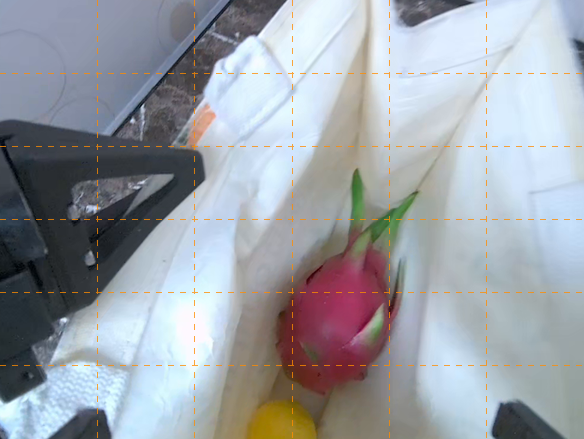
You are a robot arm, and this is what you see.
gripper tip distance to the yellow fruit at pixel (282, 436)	270 millimeters.
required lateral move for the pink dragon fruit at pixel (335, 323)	Right.
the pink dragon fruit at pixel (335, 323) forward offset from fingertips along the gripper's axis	181 millimeters.
